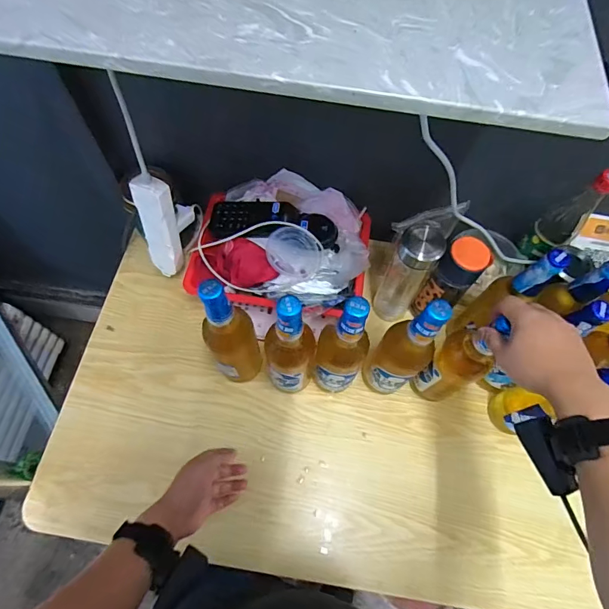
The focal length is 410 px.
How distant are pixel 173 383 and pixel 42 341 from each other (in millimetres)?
774

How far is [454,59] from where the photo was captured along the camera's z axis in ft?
1.108

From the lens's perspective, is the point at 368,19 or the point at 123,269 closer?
the point at 368,19

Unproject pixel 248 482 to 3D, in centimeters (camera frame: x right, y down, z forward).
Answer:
(-8.6, 27.6, 62.8)

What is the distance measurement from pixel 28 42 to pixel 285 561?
2.191 ft

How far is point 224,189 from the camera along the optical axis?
2.466 ft

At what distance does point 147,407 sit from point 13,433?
0.748m

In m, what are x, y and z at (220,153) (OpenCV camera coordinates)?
(-0.149, -0.267, 0.715)

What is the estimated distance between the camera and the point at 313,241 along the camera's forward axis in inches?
26.88

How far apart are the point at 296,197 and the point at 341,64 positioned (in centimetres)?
40.9

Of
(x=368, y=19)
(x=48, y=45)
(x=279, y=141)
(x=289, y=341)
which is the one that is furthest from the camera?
(x=279, y=141)

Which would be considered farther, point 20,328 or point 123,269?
point 20,328

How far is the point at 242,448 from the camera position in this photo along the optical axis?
2.134 ft

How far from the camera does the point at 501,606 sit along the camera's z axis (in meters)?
0.584

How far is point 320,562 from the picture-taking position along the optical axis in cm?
59.5

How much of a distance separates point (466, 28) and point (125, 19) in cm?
28.8

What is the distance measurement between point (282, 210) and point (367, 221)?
6.27 inches

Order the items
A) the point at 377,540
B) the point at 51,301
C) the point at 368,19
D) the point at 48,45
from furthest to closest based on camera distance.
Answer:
the point at 51,301 → the point at 377,540 → the point at 368,19 → the point at 48,45

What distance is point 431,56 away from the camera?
0.337 meters

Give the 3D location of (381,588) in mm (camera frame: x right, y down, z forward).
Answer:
(112, 414, 591)

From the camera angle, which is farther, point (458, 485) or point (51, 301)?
point (51, 301)

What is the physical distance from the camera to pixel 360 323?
0.466m

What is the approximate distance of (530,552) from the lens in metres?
0.610
